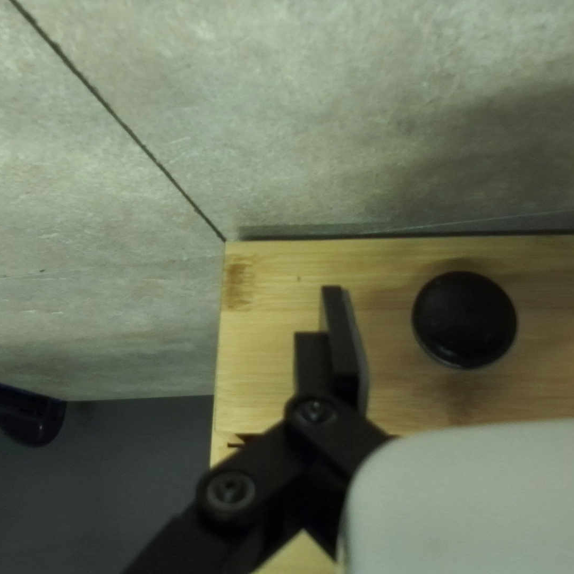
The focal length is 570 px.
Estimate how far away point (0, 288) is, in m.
0.288
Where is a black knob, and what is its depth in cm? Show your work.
Position in the image: (464, 319)
Edge pixels: (414, 303), (515, 336)
Apparent size = √((515 - 414)² + (336 - 303)²) = 106 px
Physical size ≈ 3.4 cm
Distance = focal length · physical size / apparent size = 570 · 3.4 / 106 = 18.3 cm
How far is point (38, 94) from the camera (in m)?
0.150
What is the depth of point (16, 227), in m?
0.225
